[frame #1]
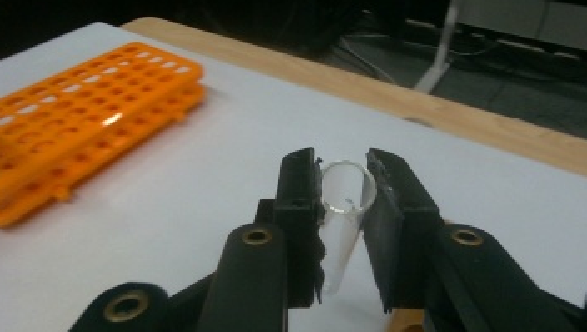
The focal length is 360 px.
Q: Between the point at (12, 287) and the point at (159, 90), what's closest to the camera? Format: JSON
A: {"value": "point at (12, 287)"}
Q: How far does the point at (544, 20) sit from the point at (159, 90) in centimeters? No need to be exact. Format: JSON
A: {"value_cm": 156}
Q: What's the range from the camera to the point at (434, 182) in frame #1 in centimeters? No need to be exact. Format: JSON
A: {"value_cm": 33}
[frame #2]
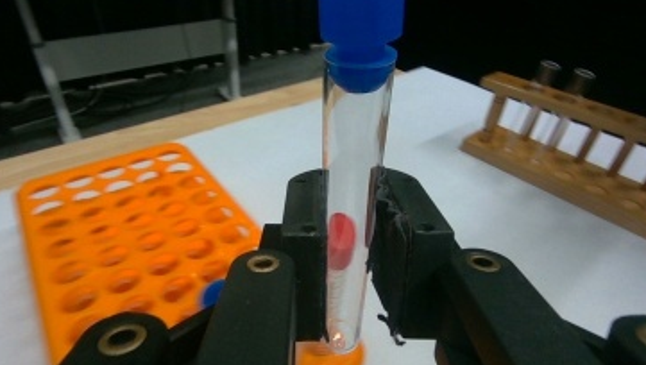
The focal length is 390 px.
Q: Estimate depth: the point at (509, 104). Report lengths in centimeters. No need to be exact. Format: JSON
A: {"value_cm": 56}
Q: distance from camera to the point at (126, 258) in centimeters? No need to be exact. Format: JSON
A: {"value_cm": 23}
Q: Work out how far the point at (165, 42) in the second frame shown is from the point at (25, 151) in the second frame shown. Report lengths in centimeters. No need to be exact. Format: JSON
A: {"value_cm": 70}
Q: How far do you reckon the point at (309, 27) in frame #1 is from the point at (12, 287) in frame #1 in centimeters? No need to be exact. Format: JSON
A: {"value_cm": 153}
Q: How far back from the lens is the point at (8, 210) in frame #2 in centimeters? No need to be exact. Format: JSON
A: {"value_cm": 32}
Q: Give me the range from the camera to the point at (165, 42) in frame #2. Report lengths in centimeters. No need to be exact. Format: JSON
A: {"value_cm": 165}
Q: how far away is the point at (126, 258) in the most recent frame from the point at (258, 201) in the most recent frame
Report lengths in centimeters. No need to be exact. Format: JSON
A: {"value_cm": 14}
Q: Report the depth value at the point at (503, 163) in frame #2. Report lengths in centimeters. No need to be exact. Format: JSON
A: {"value_cm": 41}
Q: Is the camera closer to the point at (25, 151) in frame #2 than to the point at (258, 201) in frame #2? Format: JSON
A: {"value": false}
